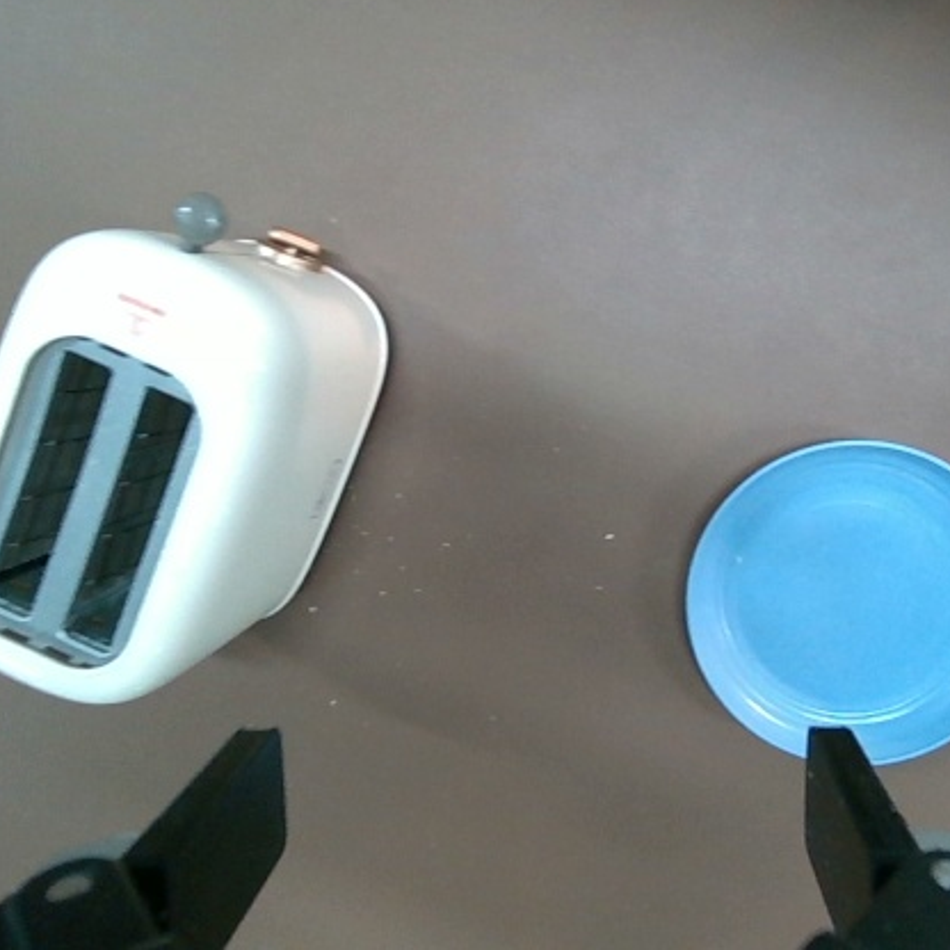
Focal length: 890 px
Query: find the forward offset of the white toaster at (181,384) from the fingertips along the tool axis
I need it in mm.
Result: 236
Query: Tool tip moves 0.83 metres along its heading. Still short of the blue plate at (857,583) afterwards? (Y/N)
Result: N.
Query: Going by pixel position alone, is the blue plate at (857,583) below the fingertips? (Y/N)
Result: N.
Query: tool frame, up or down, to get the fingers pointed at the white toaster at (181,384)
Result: up
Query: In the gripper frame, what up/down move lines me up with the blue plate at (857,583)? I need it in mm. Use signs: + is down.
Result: 76
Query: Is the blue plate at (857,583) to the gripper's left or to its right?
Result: right
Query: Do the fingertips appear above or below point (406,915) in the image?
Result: Above.
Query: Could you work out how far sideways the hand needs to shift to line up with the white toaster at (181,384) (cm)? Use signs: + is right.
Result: -17.9
